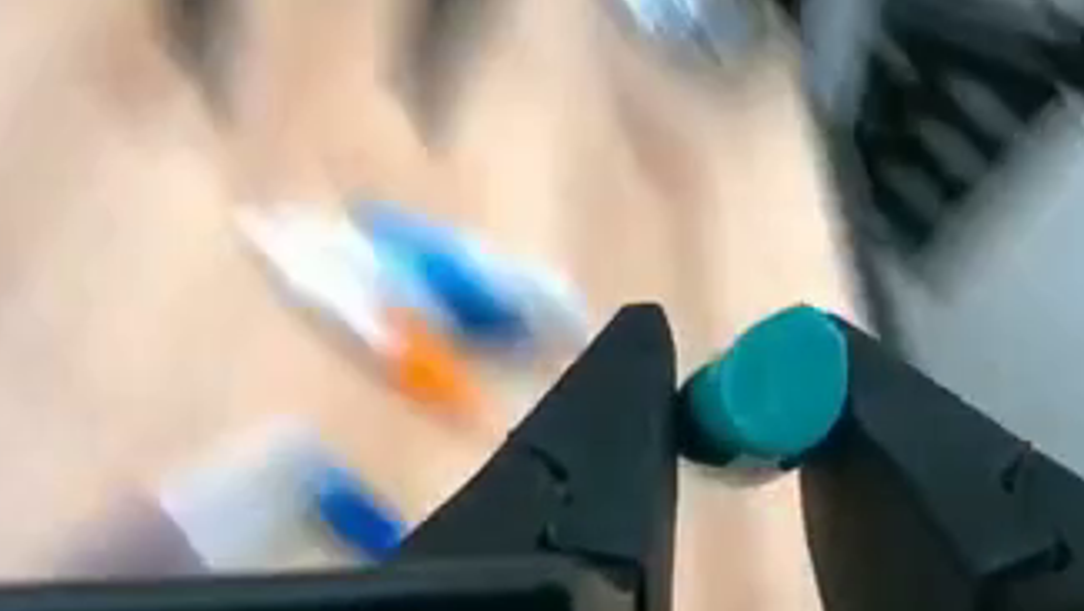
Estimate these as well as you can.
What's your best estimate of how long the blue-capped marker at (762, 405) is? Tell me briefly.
It's about 1.5 centimeters long.
